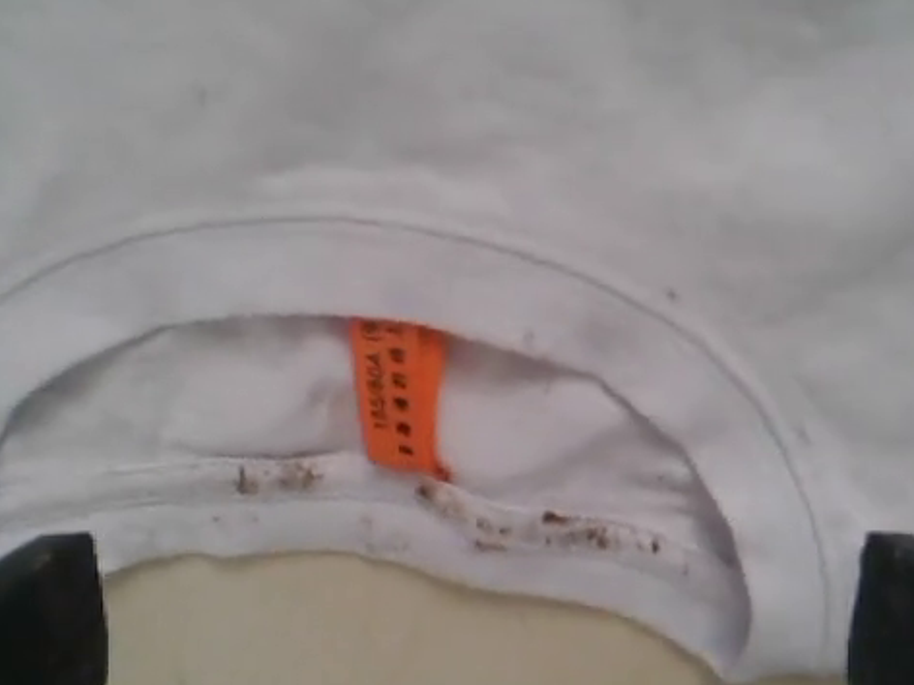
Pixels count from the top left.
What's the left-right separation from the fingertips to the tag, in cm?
left: 1.6
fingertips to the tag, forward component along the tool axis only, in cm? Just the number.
7.0
